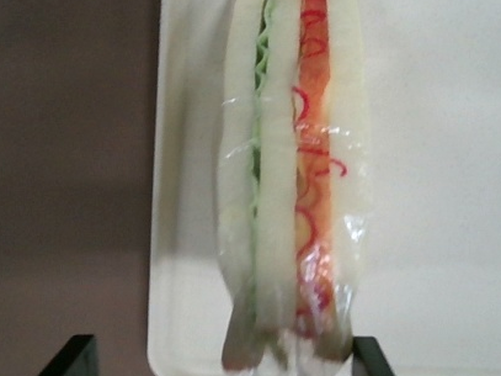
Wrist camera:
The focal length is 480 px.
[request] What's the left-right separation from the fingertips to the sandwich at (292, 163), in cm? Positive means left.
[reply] -2.0
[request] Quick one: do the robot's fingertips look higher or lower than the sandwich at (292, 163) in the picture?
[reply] lower
